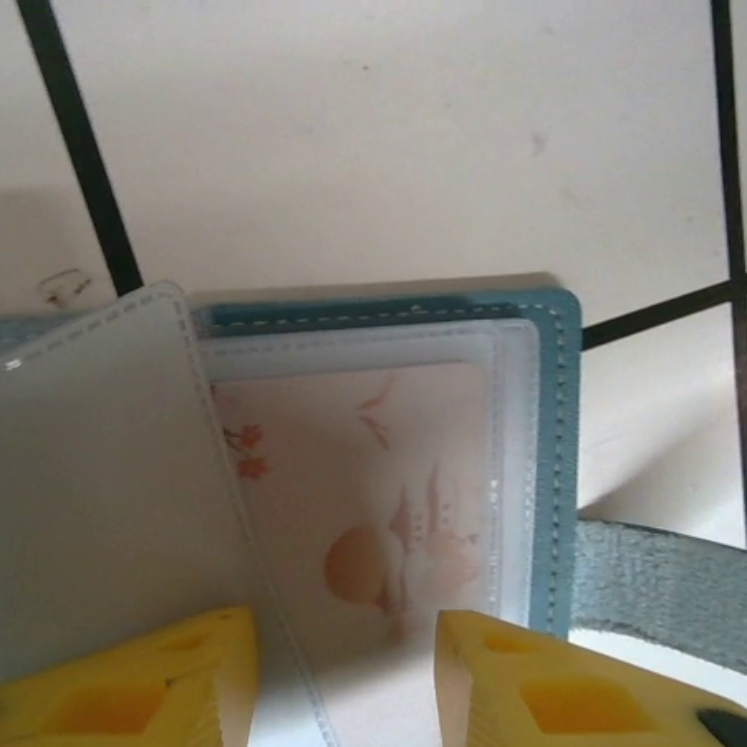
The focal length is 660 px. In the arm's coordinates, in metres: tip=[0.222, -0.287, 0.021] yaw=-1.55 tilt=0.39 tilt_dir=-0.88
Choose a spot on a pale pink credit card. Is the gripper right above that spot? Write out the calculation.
Pale pink credit card: pixel (370, 496)
Spot straight below the gripper: (330, 619)
Gap right in the image ≈ 0.006 m
Gap up in the image ≈ 0.019 m
Image right, in the arm's axes = (cos(yaw), sin(yaw)) = (cos(-1.55), sin(-1.55)) = (0.021, -1.000)
Image up, in the arm's axes = (-sin(yaw), cos(yaw)) = (1.000, 0.021)
Move = gap right × image right + gap up × image up = 0.006 × (0.021, -1.000) + 0.019 × (1.000, 0.021) = (0.019, -0.006) m
New position = tip + move = (0.222, -0.287) + (0.019, -0.006) = (0.241, -0.293) m
Distance to move = √(0.019² + (-0.006)²) = 0.01992 m
Lined up (within 0.02 m)? 0.01992 < 0.02, so yes
